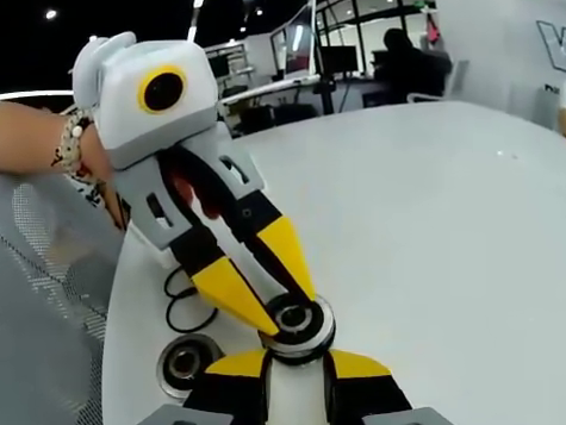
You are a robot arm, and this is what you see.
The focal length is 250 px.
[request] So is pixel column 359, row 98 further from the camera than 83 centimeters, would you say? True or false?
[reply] true
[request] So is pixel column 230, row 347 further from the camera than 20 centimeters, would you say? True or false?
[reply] false
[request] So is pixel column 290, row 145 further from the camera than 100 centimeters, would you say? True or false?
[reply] false
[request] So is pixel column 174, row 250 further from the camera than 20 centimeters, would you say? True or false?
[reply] false
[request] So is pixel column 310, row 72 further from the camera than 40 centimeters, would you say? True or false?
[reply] true
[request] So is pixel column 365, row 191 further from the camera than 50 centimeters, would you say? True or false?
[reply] false
